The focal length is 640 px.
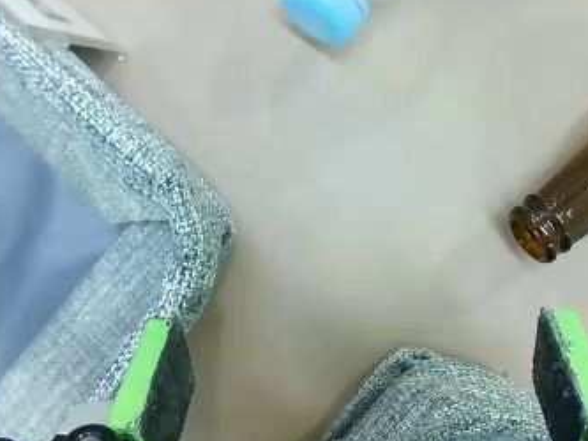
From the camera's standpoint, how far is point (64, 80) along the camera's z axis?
6.06 inches

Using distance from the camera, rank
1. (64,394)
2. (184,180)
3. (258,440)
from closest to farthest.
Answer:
1. (184,180)
2. (64,394)
3. (258,440)

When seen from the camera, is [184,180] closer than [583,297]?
Yes

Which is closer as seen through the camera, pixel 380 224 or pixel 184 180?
pixel 184 180

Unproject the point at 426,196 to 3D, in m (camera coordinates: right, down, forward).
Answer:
(0.053, -0.009, 0.254)

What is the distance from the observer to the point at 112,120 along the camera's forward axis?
0.16m

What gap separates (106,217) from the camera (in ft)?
0.77

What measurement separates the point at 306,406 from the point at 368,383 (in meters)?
0.03

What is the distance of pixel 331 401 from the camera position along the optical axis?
0.819 feet

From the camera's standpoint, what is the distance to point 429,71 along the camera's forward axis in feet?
0.84

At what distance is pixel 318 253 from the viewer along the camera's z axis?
25.1cm

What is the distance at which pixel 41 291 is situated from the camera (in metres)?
0.24

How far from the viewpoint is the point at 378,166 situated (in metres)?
0.25

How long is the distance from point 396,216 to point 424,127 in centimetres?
3.8

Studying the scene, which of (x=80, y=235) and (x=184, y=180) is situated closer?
(x=184, y=180)

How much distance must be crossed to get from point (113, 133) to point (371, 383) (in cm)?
14.2

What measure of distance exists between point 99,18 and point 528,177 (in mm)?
191

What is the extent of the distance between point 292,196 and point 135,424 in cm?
15.5

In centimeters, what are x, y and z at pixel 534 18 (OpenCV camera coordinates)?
(10.5, -8.8, 25.9)

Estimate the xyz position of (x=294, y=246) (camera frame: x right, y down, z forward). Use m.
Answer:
(0.000, 0.010, 0.250)

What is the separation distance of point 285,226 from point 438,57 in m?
0.10

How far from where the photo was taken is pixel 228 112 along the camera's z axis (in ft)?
0.82

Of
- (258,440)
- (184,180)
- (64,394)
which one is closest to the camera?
(184,180)
